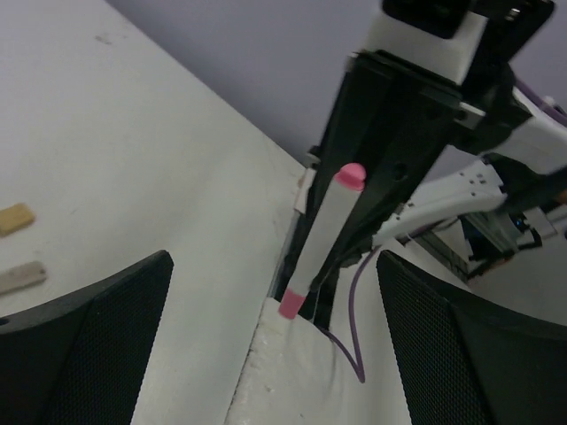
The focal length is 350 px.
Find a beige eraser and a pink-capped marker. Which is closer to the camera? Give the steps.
Beige eraser: pixel (19, 216), depth ~ 35.1 cm
Pink-capped marker: pixel (330, 223), depth ~ 17.1 cm
Compare the depths: 17.1 < 35.1
Closer to the camera: pink-capped marker
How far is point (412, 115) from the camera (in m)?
0.178
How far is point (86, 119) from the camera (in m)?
0.476
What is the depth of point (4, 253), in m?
0.338
